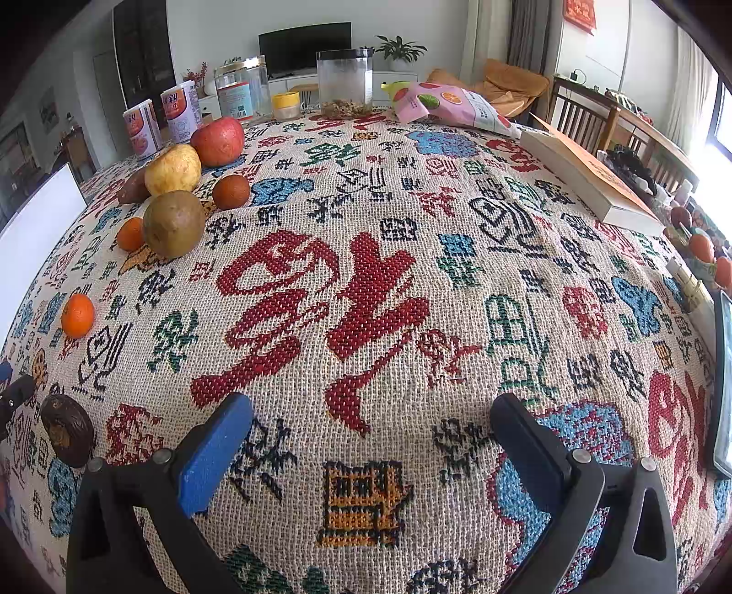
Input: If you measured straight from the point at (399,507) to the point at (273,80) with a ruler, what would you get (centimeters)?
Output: About 294.4 cm.
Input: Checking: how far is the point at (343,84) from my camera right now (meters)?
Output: The depth is 0.309 m.
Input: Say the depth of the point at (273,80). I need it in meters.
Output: The camera is 1.806 m from the point at (273,80).
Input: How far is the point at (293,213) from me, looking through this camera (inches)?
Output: Depth: 7.3 in.
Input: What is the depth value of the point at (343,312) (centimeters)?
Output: Maybe 13.7 cm.
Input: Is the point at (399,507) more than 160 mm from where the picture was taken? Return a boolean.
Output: false
